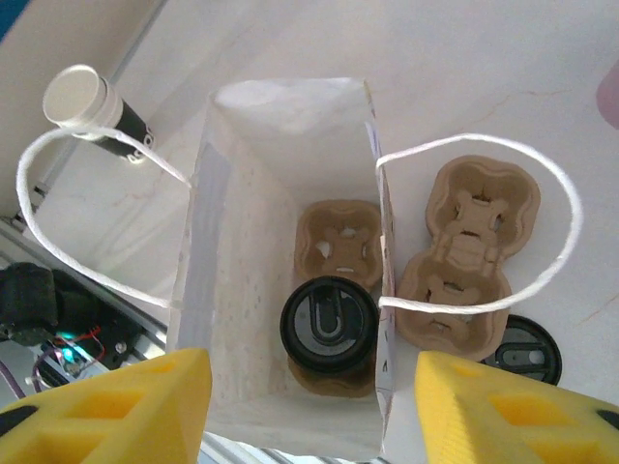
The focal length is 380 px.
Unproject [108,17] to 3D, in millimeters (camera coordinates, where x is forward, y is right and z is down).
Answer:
(723, -382, -412)

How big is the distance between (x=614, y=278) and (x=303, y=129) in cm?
36.6

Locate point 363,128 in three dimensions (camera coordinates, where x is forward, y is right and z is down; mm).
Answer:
(267, 39, -73)

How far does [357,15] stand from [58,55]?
0.530 meters

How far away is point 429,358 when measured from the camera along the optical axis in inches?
3.36

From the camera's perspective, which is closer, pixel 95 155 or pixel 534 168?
pixel 534 168

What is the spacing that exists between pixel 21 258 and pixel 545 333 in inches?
29.92

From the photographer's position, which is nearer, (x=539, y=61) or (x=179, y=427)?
(x=179, y=427)

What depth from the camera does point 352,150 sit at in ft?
0.994

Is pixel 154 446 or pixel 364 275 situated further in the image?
pixel 364 275

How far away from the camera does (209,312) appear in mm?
260

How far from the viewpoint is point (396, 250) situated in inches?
18.28

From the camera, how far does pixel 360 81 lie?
0.231 m

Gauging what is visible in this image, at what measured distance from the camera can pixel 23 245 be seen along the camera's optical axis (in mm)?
631

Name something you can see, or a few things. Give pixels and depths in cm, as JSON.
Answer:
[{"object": "brown moulded-pulp two-cup carrier", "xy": [339, 237], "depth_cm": 47.8}, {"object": "loose flat black lid", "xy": [522, 356], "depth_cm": 38.4}, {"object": "takeout coffee", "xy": [329, 324], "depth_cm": 32.6}, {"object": "upright white paper gift bag", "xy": [242, 281], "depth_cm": 31.7}]

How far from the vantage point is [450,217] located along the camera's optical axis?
43.6 cm

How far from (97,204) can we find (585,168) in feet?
2.254

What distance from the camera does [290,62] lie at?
59.3 cm
